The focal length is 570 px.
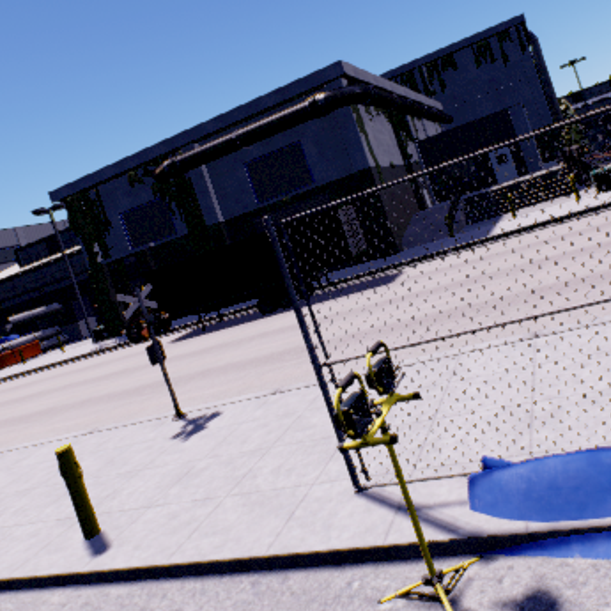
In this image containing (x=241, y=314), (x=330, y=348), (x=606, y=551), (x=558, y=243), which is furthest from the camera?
(x=241, y=314)

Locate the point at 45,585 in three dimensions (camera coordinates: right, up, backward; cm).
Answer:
(-303, -319, -729)

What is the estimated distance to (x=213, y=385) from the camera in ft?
50.8

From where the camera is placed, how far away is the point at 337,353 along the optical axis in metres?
14.1

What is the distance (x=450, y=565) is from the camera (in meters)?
4.96

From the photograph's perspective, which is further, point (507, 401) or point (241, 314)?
point (241, 314)

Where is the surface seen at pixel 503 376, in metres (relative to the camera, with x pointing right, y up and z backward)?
(2.81, -0.94, -8.10)

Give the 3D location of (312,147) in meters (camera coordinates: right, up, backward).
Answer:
(0.43, 9.02, -31.05)

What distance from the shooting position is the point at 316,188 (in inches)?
1244

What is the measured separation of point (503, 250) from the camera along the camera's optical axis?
2081 centimetres

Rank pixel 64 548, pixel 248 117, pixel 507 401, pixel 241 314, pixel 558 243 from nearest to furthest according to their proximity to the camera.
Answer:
pixel 507 401 → pixel 64 548 → pixel 558 243 → pixel 241 314 → pixel 248 117

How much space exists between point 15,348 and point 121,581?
48735mm

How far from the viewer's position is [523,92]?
52.3m

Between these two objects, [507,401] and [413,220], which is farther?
[413,220]

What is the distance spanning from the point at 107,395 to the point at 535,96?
160ft

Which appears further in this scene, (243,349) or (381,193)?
(381,193)

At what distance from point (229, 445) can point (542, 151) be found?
52999mm

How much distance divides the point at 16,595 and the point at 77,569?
0.90m

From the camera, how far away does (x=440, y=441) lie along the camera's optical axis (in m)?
6.86

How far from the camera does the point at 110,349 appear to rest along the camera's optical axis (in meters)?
34.0

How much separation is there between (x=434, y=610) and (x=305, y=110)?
1078 inches

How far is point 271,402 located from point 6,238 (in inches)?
2862

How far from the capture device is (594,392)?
664cm
